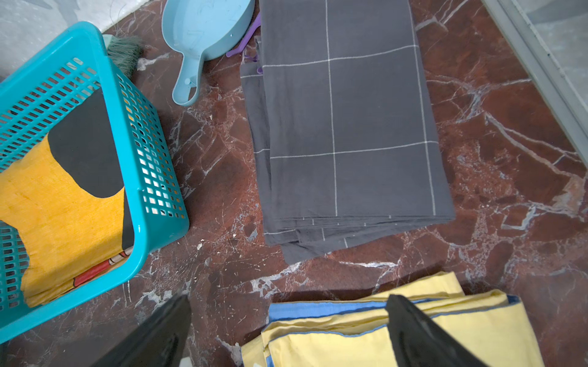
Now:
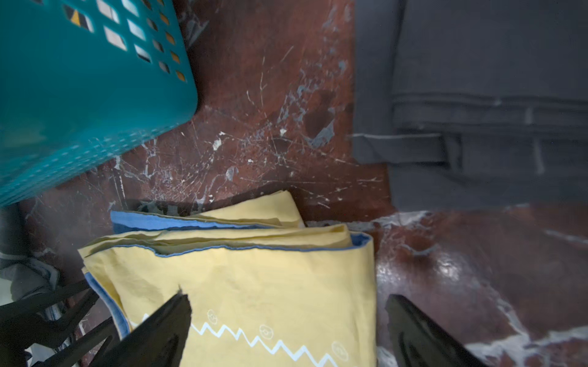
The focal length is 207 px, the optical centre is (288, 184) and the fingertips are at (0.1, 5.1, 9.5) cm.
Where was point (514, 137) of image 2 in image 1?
[314, 229]
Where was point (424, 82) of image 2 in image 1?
[280, 214]
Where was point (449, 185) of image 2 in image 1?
[302, 250]
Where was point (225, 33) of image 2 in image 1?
[204, 193]
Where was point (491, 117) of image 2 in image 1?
[303, 223]
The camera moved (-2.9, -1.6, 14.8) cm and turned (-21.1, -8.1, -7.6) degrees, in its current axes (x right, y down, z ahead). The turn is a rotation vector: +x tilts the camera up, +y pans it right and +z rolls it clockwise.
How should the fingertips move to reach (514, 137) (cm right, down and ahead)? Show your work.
Same point in image 1: (314, 229)
Lens distortion: small
Corrected for the turn = (314, 229) rotated by (21.1, 8.1, 7.6) degrees = (343, 157)
Disparity in x = 343 - 514 = -171 px
Pixels from centre = 343 - 288 = 55 px
Depth = (focal length * move right - pixels from centre * move ahead) / disparity = (207 * (-2.9) - 55 * 14.8) / (-171) = (-600.3 - 814) / (-171) = -1414.3 / (-171) = 8.3 cm
Right of the camera = (x - centre x) * depth / focal length = (514 - 288) * 8.3 / 207 = 9.1 cm
Down from the camera = (y - centre y) * depth / focal length = (137 - 184) * 8.3 / 207 = -1.9 cm
From the fingertips = (right, down, depth) - fingertips = (9.1, -1.9, 8.3) - (0.1, 5.1, 9.5) = (9.0, -7.0, -1.2) cm
Would closing now pinch that exact spot? no
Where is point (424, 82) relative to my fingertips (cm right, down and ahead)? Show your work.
Same point in image 1: (280, 214)
Lens distortion: small
Corrected for the turn = (280, 214) rotated by (21.1, 8.1, 7.6) degrees = (311, 137)
Disparity in x = 311 - 424 = -113 px
Pixels from centre = 311 - 288 = 23 px
Depth = (focal length * move right - pixels from centre * move ahead) / disparity = (207 * (-2.9) - 23 * 14.8) / (-113) = (-600.3 - 340.4) / (-113) = -940.7 / (-113) = 8.3 cm
Right of the camera: about 5.5 cm
Down from the camera: about -3.8 cm
From the fingertips = (right, down, depth) - fingertips = (5.5, -3.8, 8.3) - (0.1, 5.1, 9.5) = (5.4, -8.9, -1.2) cm
Would closing now pinch that exact spot? no
